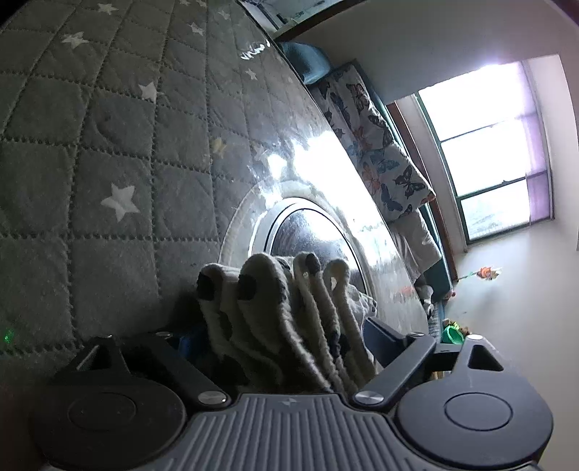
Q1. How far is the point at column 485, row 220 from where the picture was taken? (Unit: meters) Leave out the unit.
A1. 2.511

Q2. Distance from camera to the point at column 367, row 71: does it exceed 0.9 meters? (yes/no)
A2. yes

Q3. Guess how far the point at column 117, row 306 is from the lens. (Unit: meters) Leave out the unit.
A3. 0.110

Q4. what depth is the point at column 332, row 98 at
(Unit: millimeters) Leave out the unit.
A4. 1394

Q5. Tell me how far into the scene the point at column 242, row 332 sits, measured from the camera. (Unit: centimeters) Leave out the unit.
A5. 11.9

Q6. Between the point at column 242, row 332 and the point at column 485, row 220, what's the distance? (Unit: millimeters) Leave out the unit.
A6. 3346

